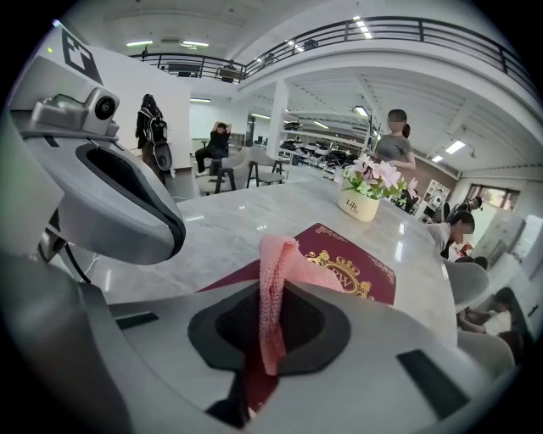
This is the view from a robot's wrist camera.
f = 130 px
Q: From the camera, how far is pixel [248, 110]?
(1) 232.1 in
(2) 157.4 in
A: (2) 157.4 in
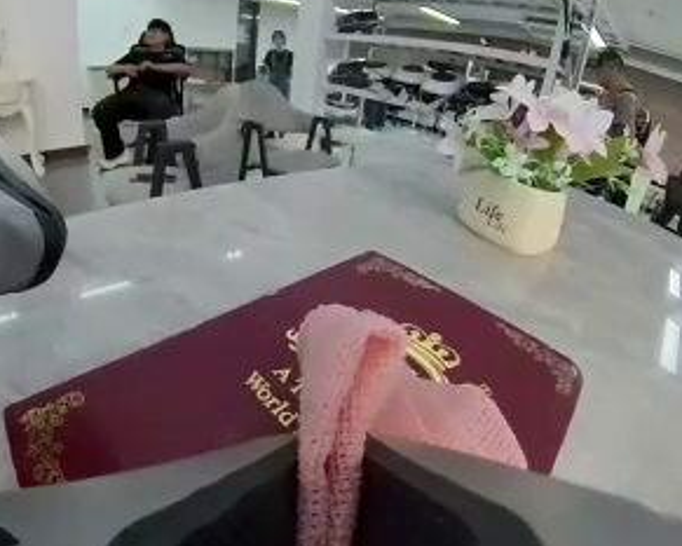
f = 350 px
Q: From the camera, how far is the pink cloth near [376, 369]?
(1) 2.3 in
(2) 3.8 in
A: (2) 3.8 in
